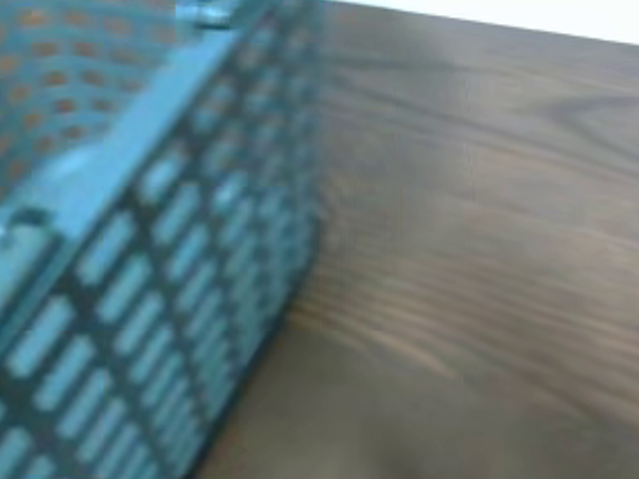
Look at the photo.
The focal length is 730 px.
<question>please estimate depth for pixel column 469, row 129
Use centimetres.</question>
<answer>59</answer>
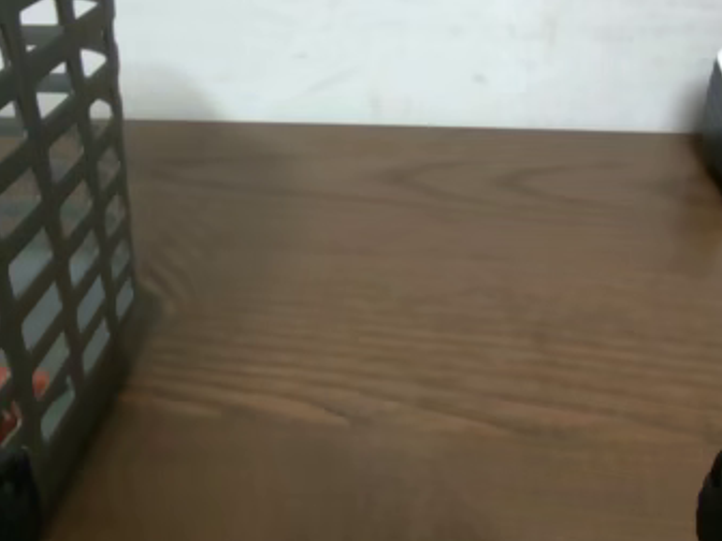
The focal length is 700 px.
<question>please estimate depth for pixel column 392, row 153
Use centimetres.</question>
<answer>56</answer>
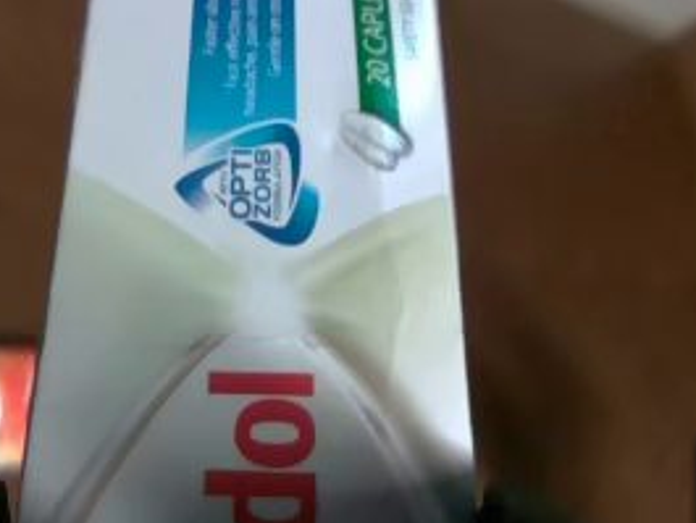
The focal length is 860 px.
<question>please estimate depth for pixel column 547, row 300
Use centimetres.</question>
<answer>76</answer>
